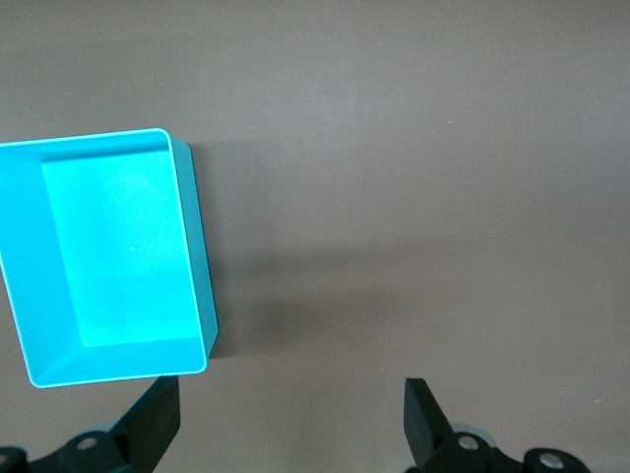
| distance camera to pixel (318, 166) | 0.563 metres |
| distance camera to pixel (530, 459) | 0.097 metres |
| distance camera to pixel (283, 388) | 0.629 metres |
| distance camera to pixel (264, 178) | 0.566 metres |
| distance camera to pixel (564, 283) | 0.601 metres |
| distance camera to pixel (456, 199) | 0.574 metres |
